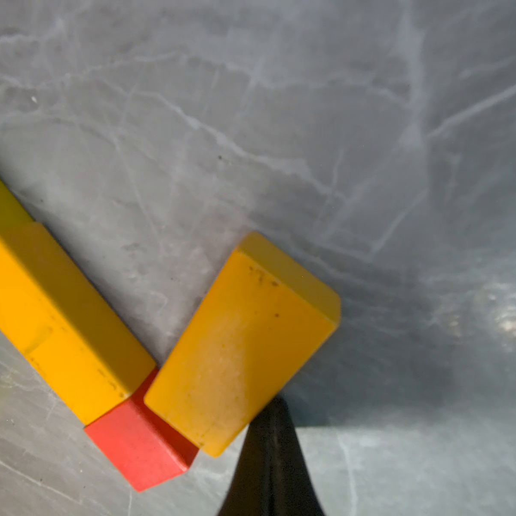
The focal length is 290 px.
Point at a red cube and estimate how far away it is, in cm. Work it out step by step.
Pixel: (142, 445)
Edges: (122, 402), (182, 473)
Apparent size = sqrt((182 - 122)^2 + (473 - 402)^2) = 93 px
Real size: about 3.0 cm
Distance from the camera = focal length * real size / apparent size = 290 * 3.0 / 93 = 9.4 cm
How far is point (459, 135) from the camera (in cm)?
6.1
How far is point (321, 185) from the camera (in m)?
0.07
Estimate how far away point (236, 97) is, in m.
0.07
